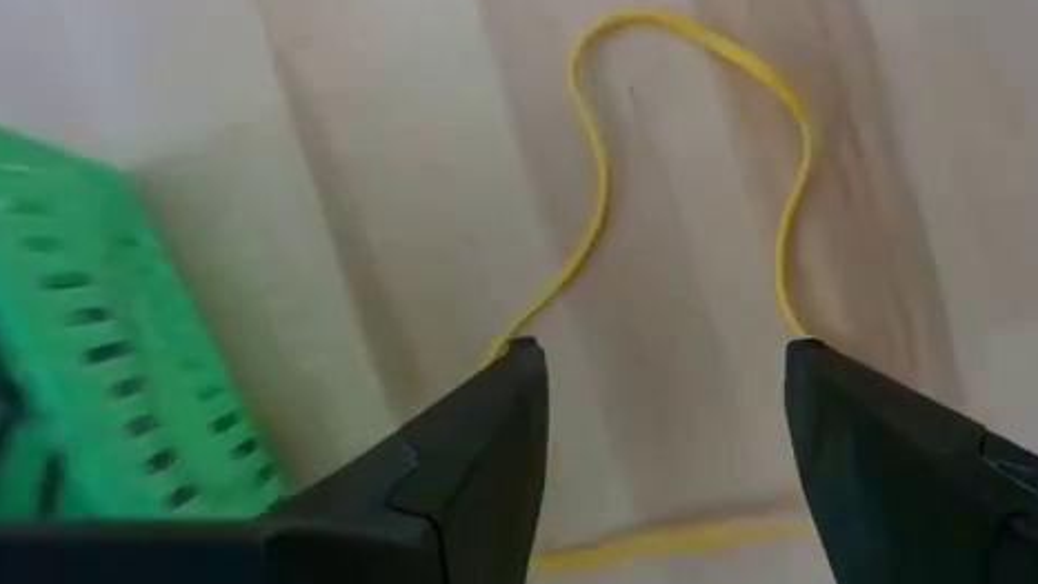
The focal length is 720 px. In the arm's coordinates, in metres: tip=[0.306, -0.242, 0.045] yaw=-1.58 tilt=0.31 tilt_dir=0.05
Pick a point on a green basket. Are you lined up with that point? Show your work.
Green basket: pixel (16, 216)
Where the gripper would land: (656, 324)
Offset right in the image: about -0.104 m
Offset up in the image: about 0.024 m
Image right, in the arm's axes = (cos(yaw), sin(yaw)) = (cos(-1.58), sin(-1.58)) = (-0.009, -1.000)
Image up, in the arm's axes = (-sin(yaw), cos(yaw)) = (1.000, -0.009)
Move = offset right * image right + offset up * image up = -0.104 * (-0.009, -1.000) + 0.024 * (1.000, -0.009) = (0.025, 0.104) m
Target = tip + move = (0.306, -0.242) + (0.025, 0.104) = (0.331, -0.138) m
Length of the move = sqrt(0.025^2 + 0.104^2) = 0.107 m
Lined up (within 0.02 m)? 0.107 >= 0.02, so no
